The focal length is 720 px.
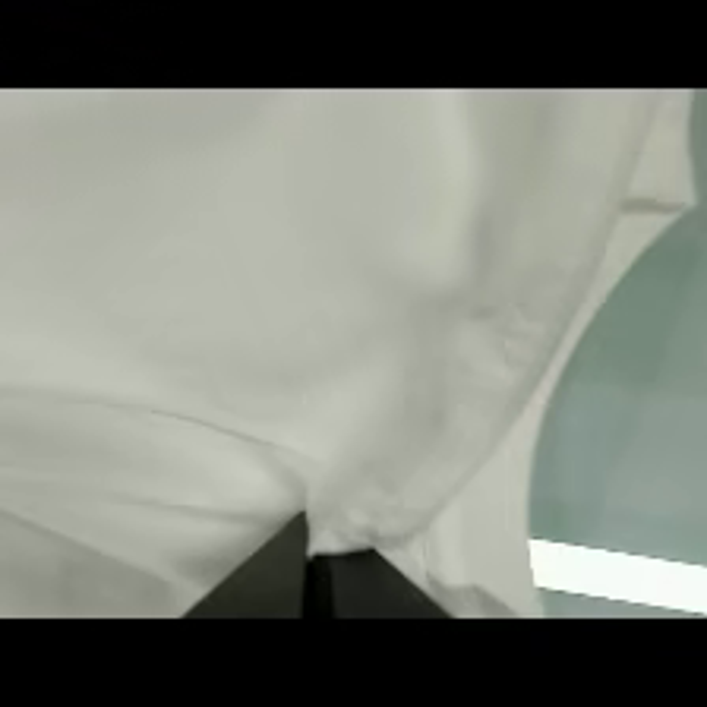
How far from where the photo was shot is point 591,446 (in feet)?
0.727

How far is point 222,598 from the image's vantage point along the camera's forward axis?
0.138m

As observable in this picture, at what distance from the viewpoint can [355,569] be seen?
15.4 cm

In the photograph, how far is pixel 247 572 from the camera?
0.152 metres
